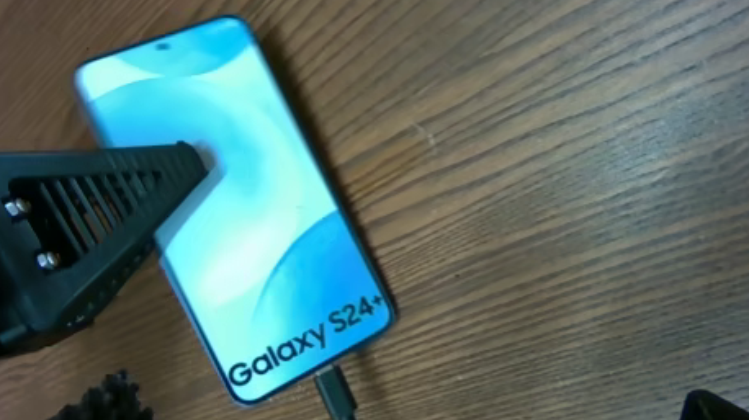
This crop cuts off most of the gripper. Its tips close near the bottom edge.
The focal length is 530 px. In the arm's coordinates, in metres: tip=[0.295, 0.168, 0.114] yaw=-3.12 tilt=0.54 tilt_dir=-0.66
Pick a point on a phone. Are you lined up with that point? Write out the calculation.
Phone: at (272, 273)
Spot straight below the gripper: (558, 284)
Offset right in the image ≈ -0.115 m
Offset up in the image ≈ -0.001 m
Image right, in the arm's axes = (cos(yaw), sin(yaw)) = (cos(-3.12), sin(-3.12)) = (-1.000, -0.022)
Image up, in the arm's axes = (-sin(yaw), cos(yaw)) = (0.022, -1.000)
Move = offset right × image right + offset up × image up = -0.115 × (-1.000, -0.022) + (-0.001) × (0.022, -1.000) = (0.115, 0.004) m
Goal = tip + move = (0.295, 0.168) + (0.115, 0.004) = (0.410, 0.172) m
Length of the move = √(0.115² + 0.004²) = 0.115 m
Lined up (within 0.02 m)? 0.115 ≥ 0.02, so no
